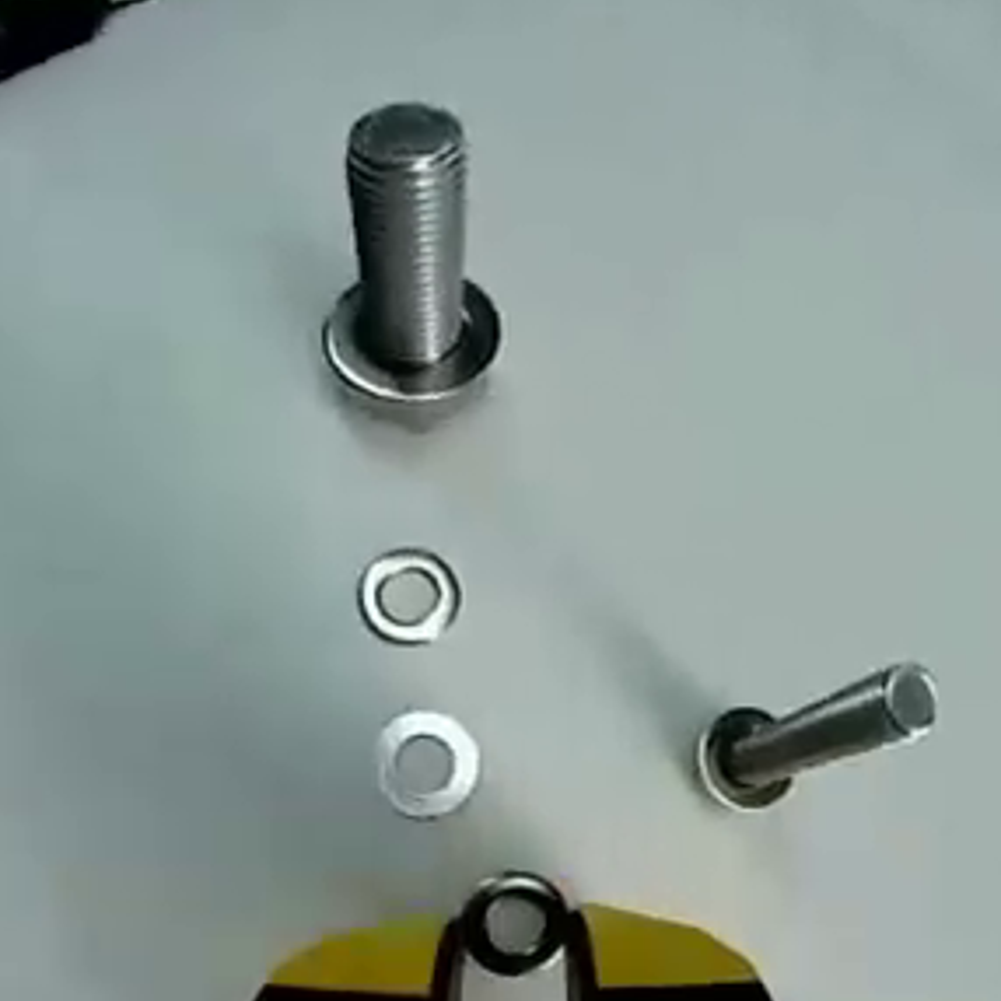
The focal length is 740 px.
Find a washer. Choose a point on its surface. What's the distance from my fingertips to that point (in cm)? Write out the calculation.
Where the fingertips would meet: pixel (538, 894), depth ≈ 12.8 cm
Washer: pixel (400, 565), depth ≈ 14.2 cm
Ahead = object depth − fingertip depth = 14.2 − 12.8 = 1.4 cm
Right of the fingertips ≈ -2.6 cm
Down from the fingertips ≈ -6.1 cm
Distance = √(ahead² + right² + down²) = √(1.4² + (-2.6)² + (-6.1)²) = 6.8 cm
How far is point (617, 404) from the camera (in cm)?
15.7
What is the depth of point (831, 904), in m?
0.122
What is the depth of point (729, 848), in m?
0.125
